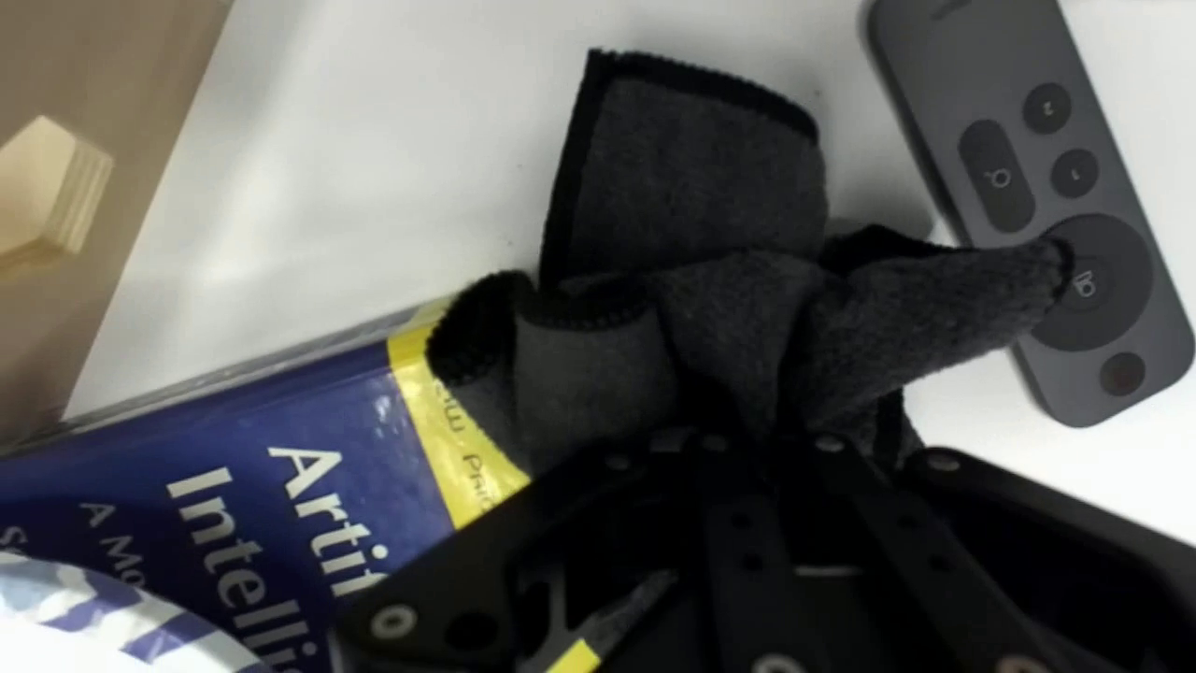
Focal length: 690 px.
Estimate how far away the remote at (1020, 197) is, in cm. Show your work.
Real size ≈ 4.6 cm
Edges: (961, 223), (1119, 154)
Size in the image = √((1119 − 961)² + (223 − 154)²) = 172 px
Depth = focal length × real size ÷ size in the image = 690 × 4.6 ÷ 172 = 18.5 cm
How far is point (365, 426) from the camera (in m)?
0.155
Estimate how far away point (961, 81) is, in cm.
18.4
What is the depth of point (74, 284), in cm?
17.5
